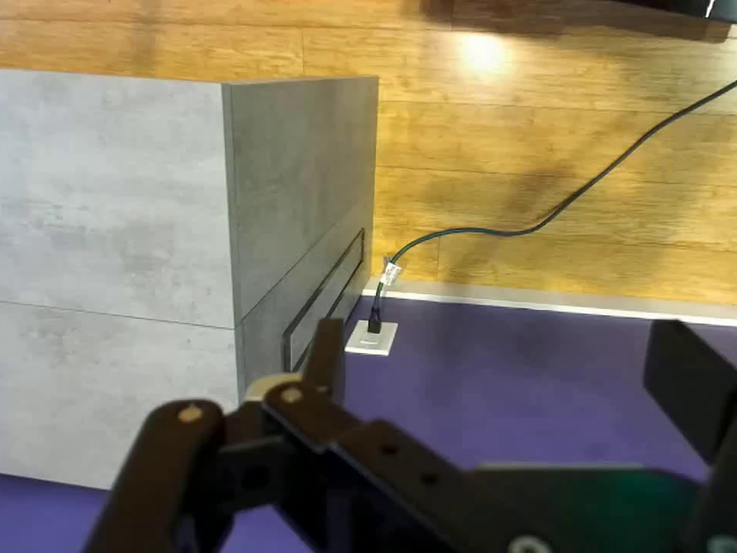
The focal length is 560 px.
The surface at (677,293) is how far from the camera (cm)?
Approx. 117cm.
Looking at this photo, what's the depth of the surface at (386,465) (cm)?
Approx. 9cm.
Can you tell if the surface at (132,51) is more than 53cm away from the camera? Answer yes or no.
Yes.
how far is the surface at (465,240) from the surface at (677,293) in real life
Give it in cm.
Approx. 46cm.
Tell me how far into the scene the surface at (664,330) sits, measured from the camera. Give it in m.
Approx. 0.15m.
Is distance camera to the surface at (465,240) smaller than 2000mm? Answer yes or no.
Yes.
